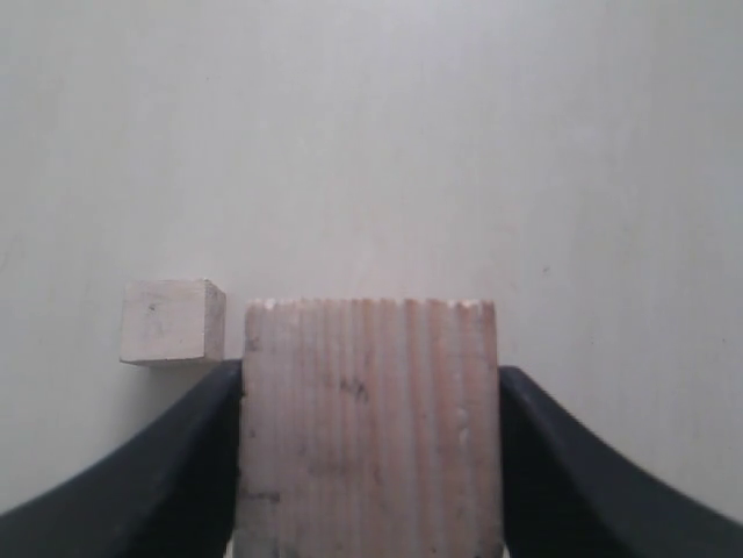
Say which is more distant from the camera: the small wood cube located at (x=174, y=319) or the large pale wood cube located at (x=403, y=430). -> the small wood cube
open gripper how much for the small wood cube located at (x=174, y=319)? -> about 4.9 cm
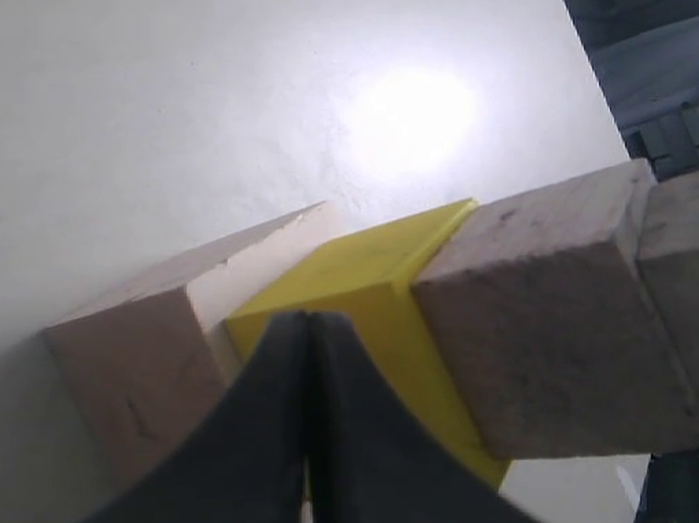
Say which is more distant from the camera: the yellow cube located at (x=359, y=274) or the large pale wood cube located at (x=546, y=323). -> the yellow cube
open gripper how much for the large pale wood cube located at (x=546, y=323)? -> about 5.0 cm
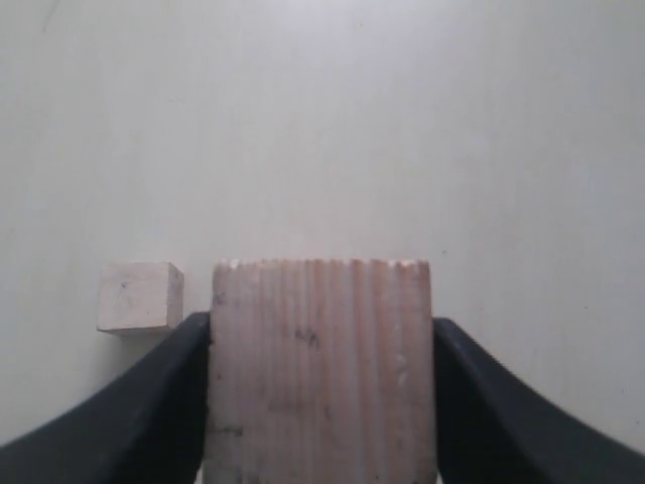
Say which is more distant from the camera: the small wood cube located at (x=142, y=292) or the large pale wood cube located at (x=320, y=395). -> the small wood cube
